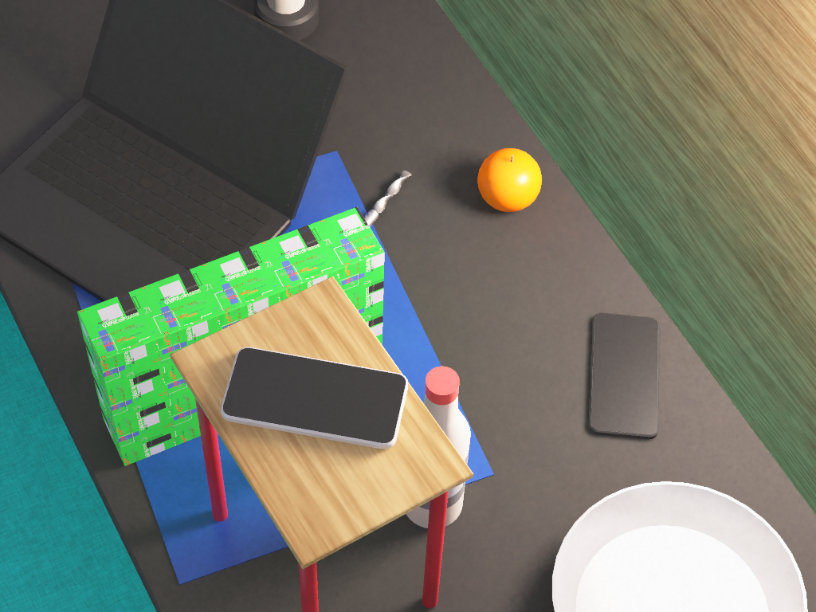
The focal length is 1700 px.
The real-world distance between the laptop located at (172, 147) and the phone located at (315, 398) is approximately 0.59 meters.
Between the phone located at (315, 398) and the surface at (726, 267), the nearer to the camera turns out to be the phone located at (315, 398).
The laptop located at (172, 147) sits 1.91 meters from the camera.
The nearer to the camera, of the surface at (357, 302) and the surface at (547, 112), is the surface at (357, 302).
The segment joining the surface at (264, 110) and the surface at (266, 213) has a length of 0.11 meters.
The surface at (264, 110) appears at a camera distance of 1.84 meters.
The vector from the surface at (151, 216) to the surface at (357, 302) has a length of 0.32 meters.
From the lens, the surface at (682, 562) is about 1.66 meters away.
